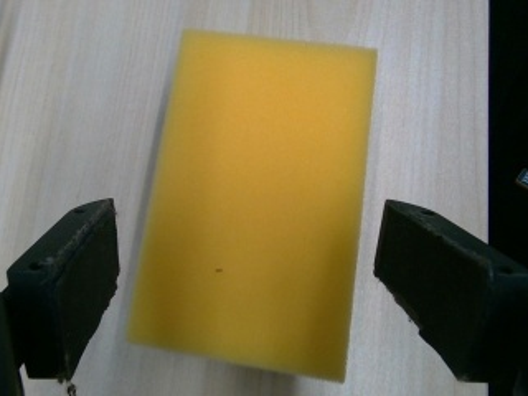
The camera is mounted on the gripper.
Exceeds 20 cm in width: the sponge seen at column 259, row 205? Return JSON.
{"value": false}
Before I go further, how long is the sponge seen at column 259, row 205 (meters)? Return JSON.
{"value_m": 0.108}
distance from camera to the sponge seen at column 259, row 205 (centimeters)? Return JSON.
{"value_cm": 11.7}
